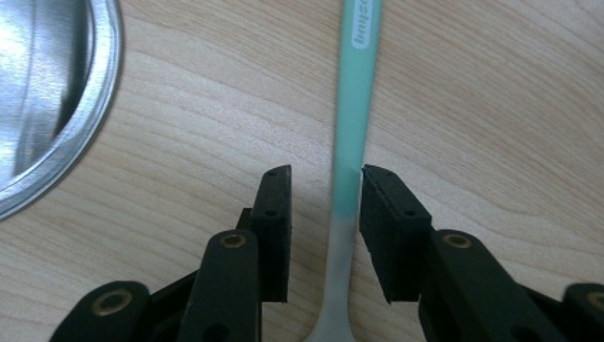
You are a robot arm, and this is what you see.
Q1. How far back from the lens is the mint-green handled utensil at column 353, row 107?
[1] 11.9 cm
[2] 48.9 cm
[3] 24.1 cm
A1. 1

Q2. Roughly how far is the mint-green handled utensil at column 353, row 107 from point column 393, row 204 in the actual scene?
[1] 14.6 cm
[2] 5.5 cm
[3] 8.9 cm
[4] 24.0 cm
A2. 2

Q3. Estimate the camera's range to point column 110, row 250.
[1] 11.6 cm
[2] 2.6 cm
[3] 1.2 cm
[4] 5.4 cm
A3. 1

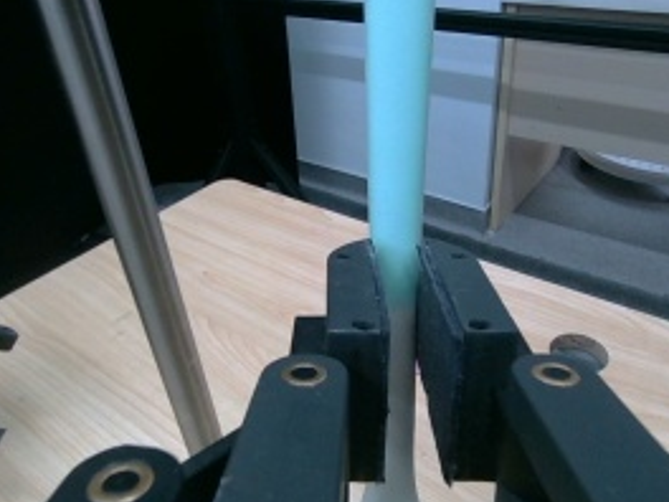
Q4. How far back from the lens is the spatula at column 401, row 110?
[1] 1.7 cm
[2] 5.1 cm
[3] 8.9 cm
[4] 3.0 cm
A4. 3

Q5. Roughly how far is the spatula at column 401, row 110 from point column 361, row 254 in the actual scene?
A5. 2.6 cm

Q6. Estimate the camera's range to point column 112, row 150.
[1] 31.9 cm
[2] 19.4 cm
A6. 2

